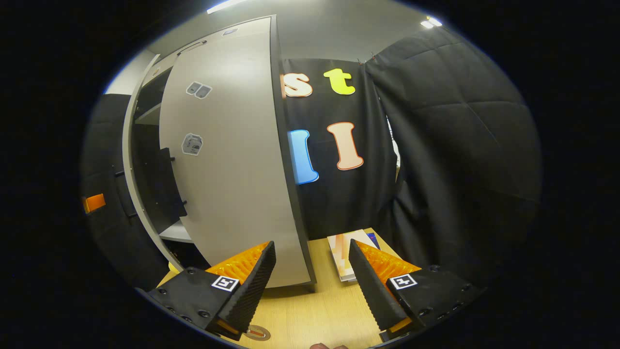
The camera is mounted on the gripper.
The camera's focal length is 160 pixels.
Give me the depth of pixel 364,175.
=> Approximately 93.7 cm
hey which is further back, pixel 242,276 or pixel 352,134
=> Pixel 352,134
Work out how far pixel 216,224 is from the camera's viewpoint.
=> Approximately 26.1 cm
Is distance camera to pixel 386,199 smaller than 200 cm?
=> Yes
